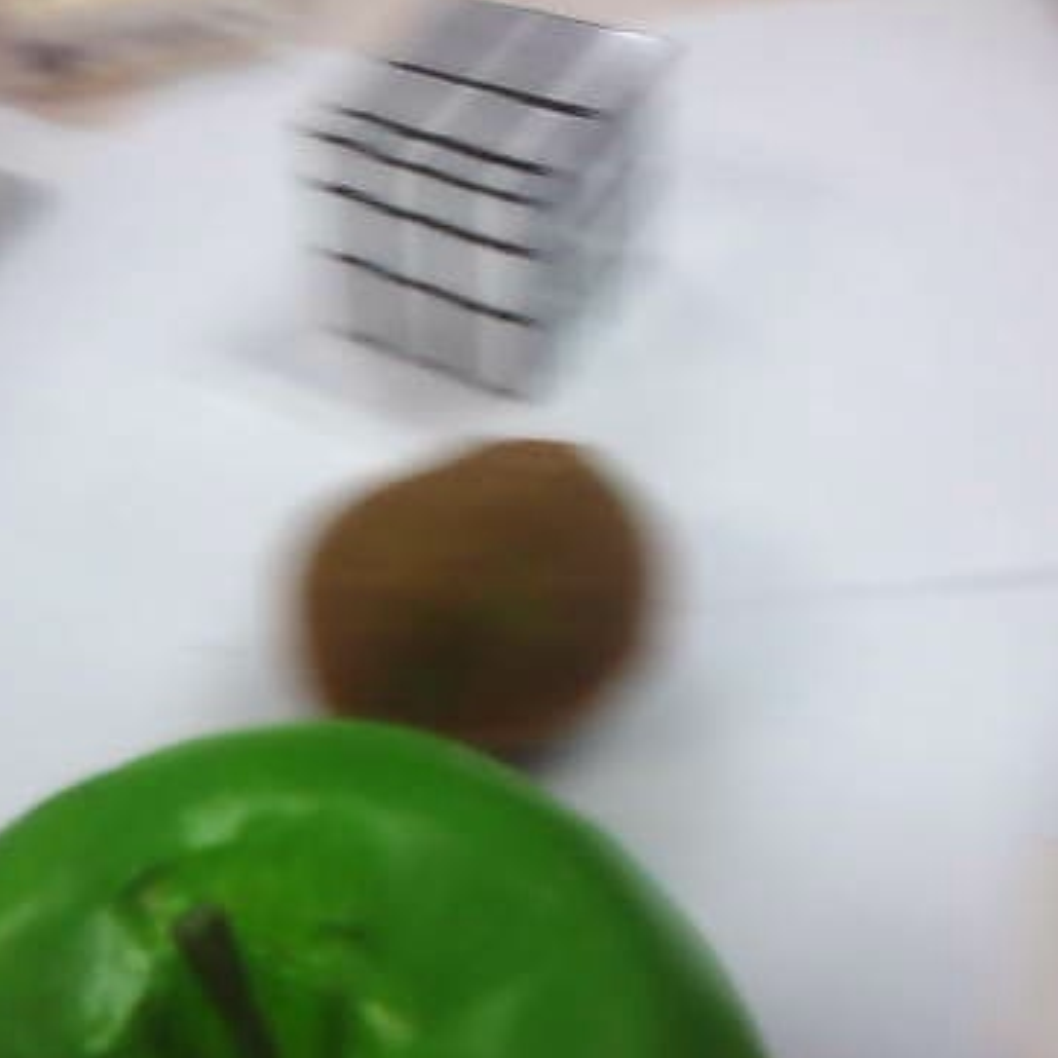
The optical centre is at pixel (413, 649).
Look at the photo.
Question: Determine the vector, in millimetres, from the camera's origin to the kiwi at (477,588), with components along x right, y up, z backward.
Answer: (11, 10, -225)

